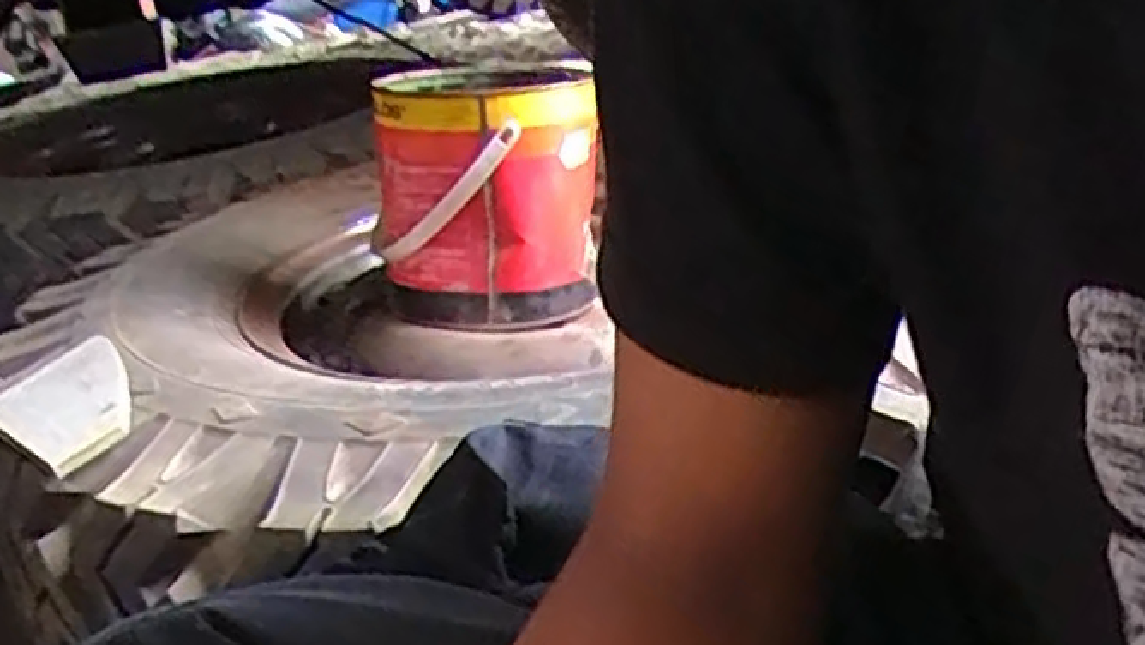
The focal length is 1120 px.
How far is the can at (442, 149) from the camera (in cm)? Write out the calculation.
Edge pixels: (485, 66), (483, 294)
Real span ≈ 16.1 cm
Apparent span = √((485 - 483)² + (294 - 66)²) = 228 px
Distance = focal length · real span / apparent span = 1120 · 16.1 / 228 = 79.1 cm
